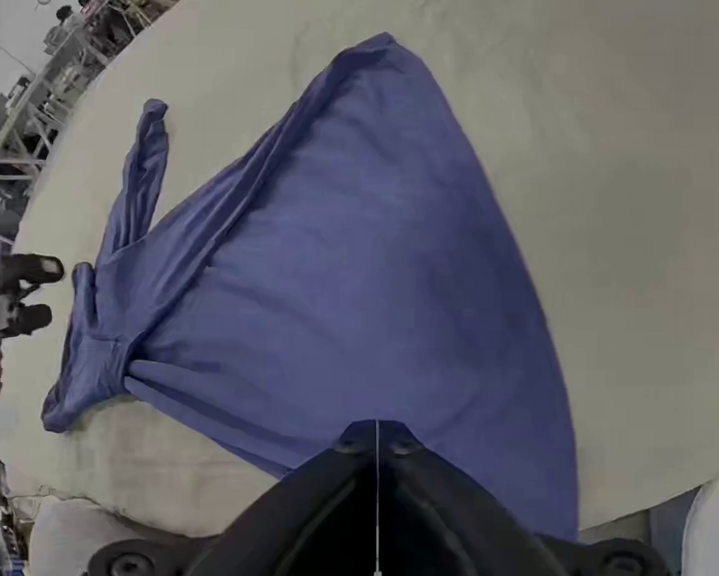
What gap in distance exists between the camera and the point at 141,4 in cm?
289.6

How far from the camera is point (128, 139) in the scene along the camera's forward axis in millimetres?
528

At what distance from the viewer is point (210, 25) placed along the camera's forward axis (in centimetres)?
57.2

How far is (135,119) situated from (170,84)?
0.101 meters

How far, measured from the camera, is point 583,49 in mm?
222

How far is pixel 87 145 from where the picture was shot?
2.243 ft

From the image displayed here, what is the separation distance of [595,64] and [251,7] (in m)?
0.604

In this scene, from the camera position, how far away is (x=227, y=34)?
1.636 feet

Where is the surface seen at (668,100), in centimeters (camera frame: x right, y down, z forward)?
(25.2, -15.0, 18.7)

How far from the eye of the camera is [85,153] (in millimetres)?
659

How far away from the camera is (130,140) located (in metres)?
0.518

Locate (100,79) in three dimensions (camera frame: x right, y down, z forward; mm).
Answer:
(-1038, -801, 994)

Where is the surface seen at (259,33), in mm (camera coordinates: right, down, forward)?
(-160, -389, 441)

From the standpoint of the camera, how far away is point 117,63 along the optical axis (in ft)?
3.095
